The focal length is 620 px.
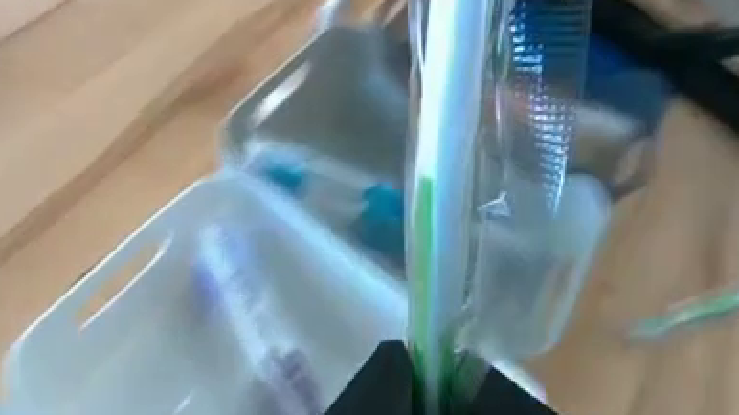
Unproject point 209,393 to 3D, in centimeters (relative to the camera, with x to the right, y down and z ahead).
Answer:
(-7.8, 9.0, 29.4)

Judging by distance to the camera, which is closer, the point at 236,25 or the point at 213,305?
the point at 213,305

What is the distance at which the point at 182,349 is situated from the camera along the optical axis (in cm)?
30.0

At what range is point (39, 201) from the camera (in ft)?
1.095

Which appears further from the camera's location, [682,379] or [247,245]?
[682,379]

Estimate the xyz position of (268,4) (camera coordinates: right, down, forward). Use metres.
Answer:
(-0.076, -0.152, 0.482)

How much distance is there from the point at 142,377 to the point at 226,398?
0.137 feet

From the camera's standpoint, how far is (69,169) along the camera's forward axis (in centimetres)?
35.0

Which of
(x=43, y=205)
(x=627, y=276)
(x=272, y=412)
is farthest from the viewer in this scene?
(x=627, y=276)

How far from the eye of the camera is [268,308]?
0.285 meters

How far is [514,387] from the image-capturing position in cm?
8.5

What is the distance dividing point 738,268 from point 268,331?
40.7 cm

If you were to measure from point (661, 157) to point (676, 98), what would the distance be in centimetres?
9.2

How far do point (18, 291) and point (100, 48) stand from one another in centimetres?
17.6

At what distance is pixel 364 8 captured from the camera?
20.34 inches

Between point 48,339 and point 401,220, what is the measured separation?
18.6 cm

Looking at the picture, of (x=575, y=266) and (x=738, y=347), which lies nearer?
(x=575, y=266)

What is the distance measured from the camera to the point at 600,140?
451 millimetres

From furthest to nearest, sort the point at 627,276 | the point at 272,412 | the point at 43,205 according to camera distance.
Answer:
the point at 627,276 → the point at 43,205 → the point at 272,412

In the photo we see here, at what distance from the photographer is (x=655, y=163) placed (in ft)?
1.760

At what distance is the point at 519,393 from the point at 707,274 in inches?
18.42

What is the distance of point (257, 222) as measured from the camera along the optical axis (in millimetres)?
293

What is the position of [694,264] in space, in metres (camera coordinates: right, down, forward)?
(0.254, 0.045, 0.481)
